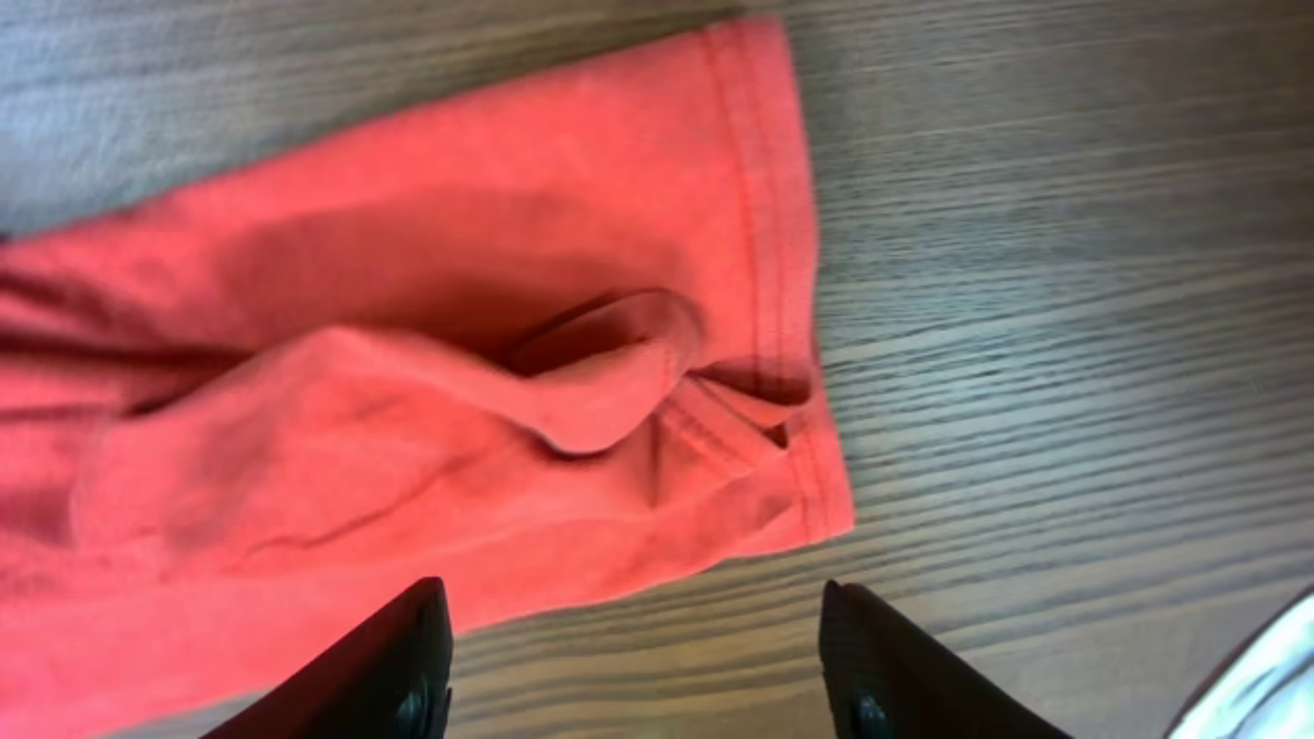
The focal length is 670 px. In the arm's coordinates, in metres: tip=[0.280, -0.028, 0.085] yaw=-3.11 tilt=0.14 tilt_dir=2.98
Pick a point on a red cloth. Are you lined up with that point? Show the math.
Red cloth: at (421, 356)
Going straight down, the gripper lands at: (612, 390)
Error right in the image: about -0.044 m
Error up in the image: about 0.007 m
Image right, in the arm's axes = (cos(yaw), sin(yaw)) = (cos(-3.11), sin(-3.11)) = (-1.000, -0.032)
Image up, in the arm's axes = (-sin(yaw), cos(yaw)) = (0.032, -1.000)
Move = error right * image right + error up * image up = -0.044 * (-1.000, -0.032) + 0.007 * (0.032, -1.000) = (0.044, -0.006) m
Target = tip + move = (0.280, -0.028) + (0.044, -0.006) = (0.324, -0.034) m
Distance to move = sqrt(0.044^2 + (-0.006)^2) = 0.044 m
Lined up (within 0.02 m)? 0.044 >= 0.02, so no
